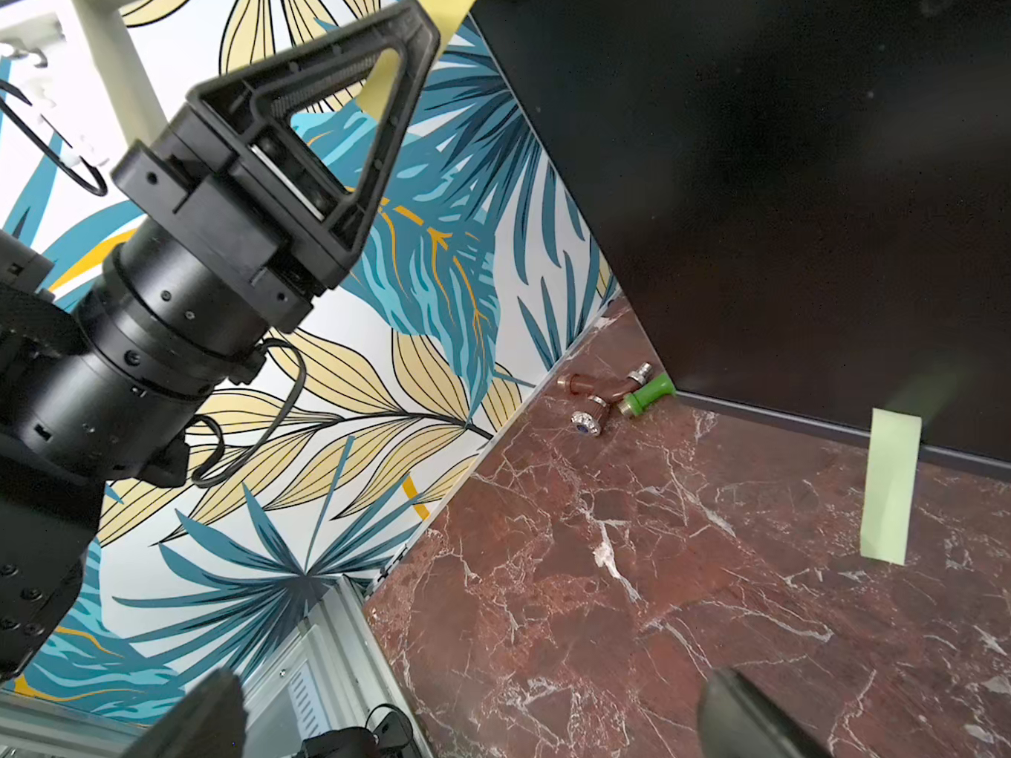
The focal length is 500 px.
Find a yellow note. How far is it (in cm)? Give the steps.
Location: (894, 441)
Opposite edges: (881, 559), (897, 413)
Span in the image = sqrt((897 - 881)^2 + (559 - 413)^2) = 147 px
True span: about 7.0 cm
Distance = focal length * true span / span in the image = 500 * 7.0 / 147 = 23.8 cm
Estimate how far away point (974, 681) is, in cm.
32.8
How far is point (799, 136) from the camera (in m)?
0.17
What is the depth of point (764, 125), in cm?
16.9
